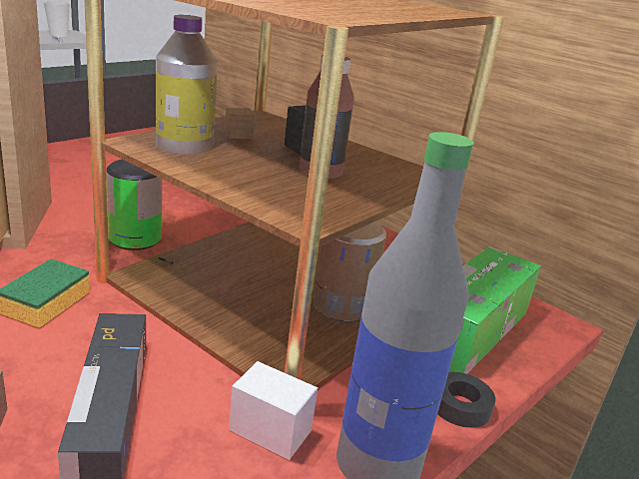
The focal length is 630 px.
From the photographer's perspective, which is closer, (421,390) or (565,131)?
(421,390)

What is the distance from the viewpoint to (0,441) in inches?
20.64

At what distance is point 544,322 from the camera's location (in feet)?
2.68

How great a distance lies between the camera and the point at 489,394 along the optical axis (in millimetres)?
641

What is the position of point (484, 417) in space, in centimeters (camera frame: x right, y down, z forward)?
(16.1, 17.4, 62.1)

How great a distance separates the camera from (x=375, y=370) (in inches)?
19.05

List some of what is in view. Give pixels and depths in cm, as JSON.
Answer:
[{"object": "box", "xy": [105, 400], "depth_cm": 52.7}, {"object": "block", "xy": [239, 123], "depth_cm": 74.7}, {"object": "bottle", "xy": [408, 328], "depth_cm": 45.7}, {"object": "can", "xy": [133, 206], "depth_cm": 81.6}]

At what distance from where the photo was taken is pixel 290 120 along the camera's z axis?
734mm

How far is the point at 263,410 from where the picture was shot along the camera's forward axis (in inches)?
21.38

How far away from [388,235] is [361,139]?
235 mm

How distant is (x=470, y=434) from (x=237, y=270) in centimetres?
35.9

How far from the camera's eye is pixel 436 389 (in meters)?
0.49

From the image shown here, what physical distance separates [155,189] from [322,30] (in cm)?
43.7

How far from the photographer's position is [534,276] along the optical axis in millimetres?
788

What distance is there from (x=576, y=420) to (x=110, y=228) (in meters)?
0.76

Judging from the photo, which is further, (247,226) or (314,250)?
(247,226)

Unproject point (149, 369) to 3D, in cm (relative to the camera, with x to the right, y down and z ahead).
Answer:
(-17.5, 13.4, 63.3)
